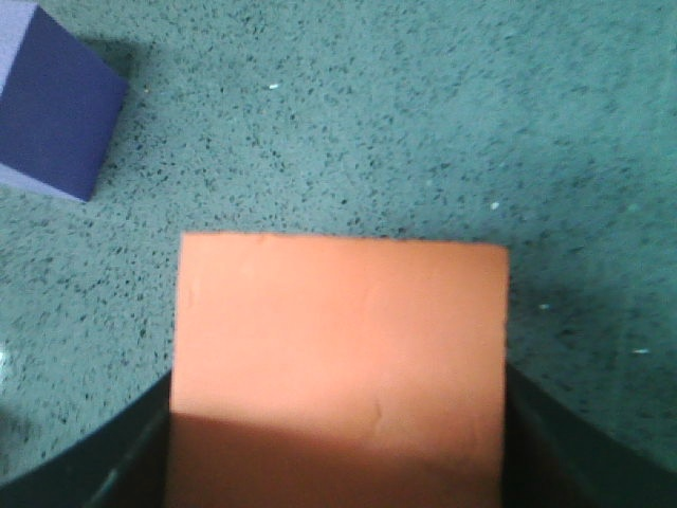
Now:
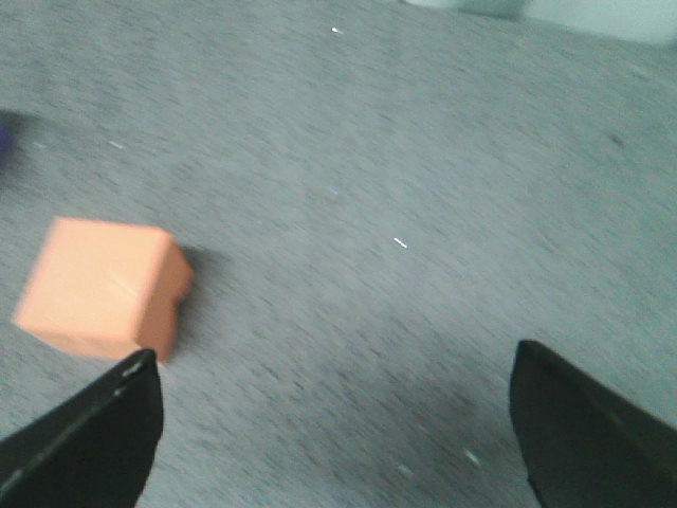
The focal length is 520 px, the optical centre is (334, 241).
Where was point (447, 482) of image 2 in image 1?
out of view
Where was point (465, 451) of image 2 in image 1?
out of view
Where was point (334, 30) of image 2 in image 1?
out of view
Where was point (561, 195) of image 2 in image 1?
out of view
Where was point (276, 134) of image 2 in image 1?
[546, 44]
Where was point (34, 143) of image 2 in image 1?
[158, 91]
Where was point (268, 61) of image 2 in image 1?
out of view
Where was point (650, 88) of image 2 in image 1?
out of view
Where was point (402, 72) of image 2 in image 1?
out of view
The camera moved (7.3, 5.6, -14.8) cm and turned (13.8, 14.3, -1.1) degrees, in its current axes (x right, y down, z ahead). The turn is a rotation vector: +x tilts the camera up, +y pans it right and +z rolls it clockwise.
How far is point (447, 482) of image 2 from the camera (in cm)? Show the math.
In image 1: out of view, so can't triangulate
Depth by eye ≈ 28.6 cm
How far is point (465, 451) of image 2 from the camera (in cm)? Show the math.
In image 1: out of view, so can't triangulate
Depth by eye ≈ 29.3 cm
